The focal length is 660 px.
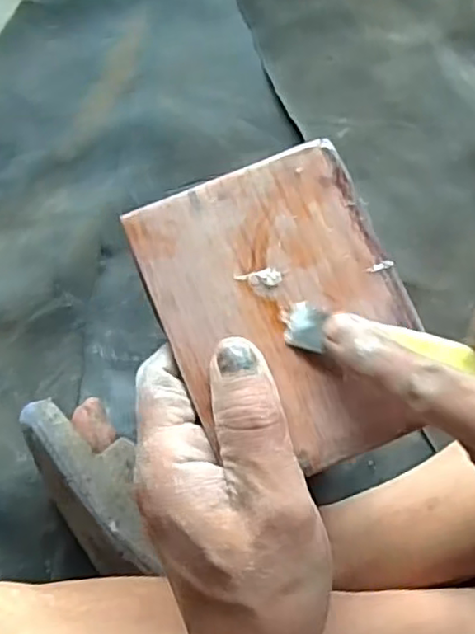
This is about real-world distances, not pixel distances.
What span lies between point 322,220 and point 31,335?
316 mm

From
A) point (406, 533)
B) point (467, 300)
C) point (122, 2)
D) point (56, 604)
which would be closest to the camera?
point (56, 604)

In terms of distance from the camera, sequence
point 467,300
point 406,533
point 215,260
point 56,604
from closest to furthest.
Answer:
point 215,260 → point 56,604 → point 406,533 → point 467,300

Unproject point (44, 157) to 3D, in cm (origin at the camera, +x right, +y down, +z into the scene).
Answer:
(-16.0, -13.2, 54.2)

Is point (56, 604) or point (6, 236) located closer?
point (56, 604)

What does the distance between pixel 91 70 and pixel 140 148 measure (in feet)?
0.283

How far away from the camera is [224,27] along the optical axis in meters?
0.568

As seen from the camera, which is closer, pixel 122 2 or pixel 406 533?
pixel 406 533

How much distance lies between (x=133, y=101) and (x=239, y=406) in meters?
0.395

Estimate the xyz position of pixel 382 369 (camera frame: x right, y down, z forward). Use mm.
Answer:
(49, 18, 224)

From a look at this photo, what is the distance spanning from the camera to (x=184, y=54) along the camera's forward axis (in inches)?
22.08

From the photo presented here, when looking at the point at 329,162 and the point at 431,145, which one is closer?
the point at 329,162

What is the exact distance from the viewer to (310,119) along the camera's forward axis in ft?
1.813

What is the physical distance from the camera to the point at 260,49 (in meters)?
0.566

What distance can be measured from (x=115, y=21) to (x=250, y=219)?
39.0 centimetres

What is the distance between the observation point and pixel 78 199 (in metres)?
0.529

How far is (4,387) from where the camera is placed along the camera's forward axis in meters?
0.501

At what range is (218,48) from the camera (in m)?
0.562

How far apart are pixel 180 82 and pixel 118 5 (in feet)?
0.304

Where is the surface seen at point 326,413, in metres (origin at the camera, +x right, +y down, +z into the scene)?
(0.034, 0.037, 0.251)

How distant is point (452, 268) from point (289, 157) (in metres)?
0.295

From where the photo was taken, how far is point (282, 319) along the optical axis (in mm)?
257

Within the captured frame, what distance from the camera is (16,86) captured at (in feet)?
1.835
